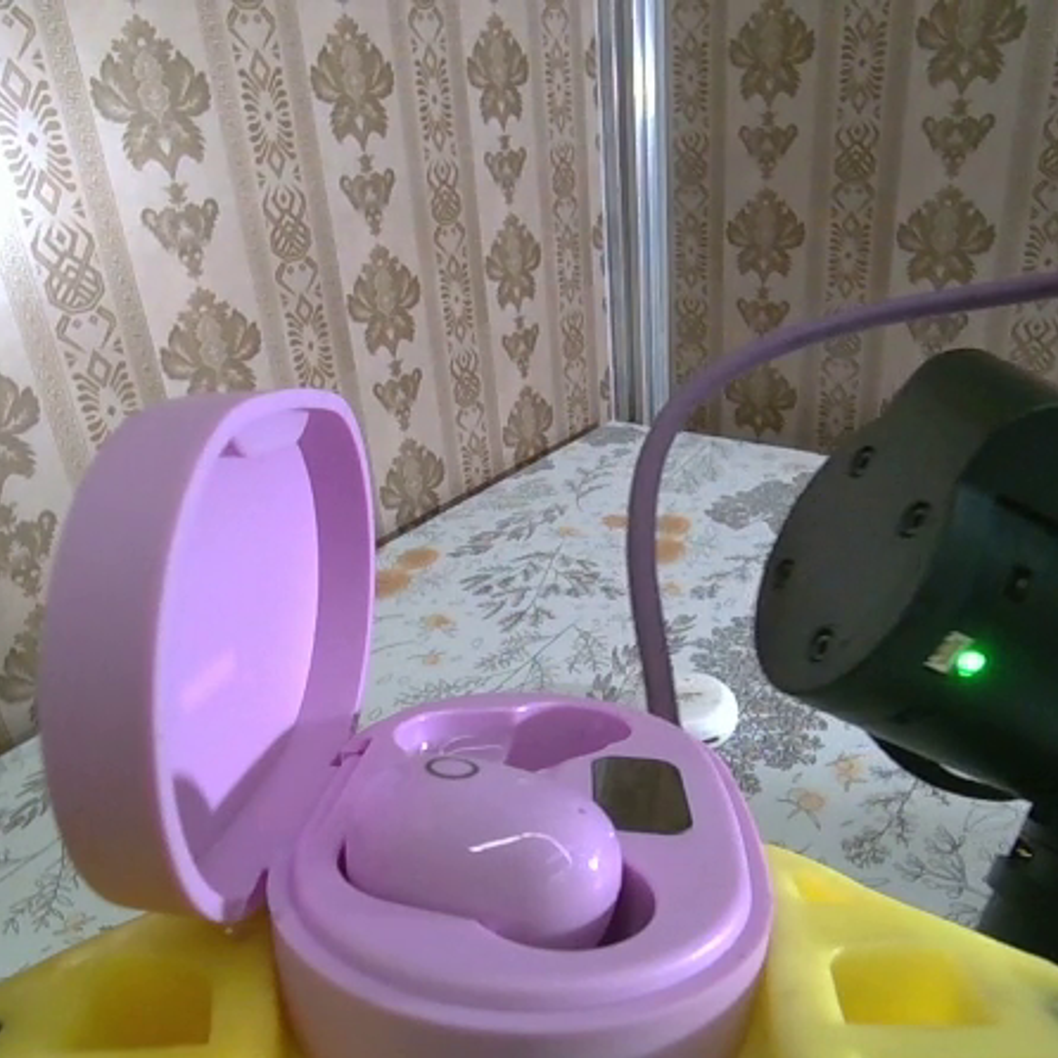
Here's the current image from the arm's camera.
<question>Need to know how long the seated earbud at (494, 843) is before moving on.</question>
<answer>2.1 cm</answer>
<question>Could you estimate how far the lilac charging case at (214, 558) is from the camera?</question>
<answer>8.2 cm</answer>
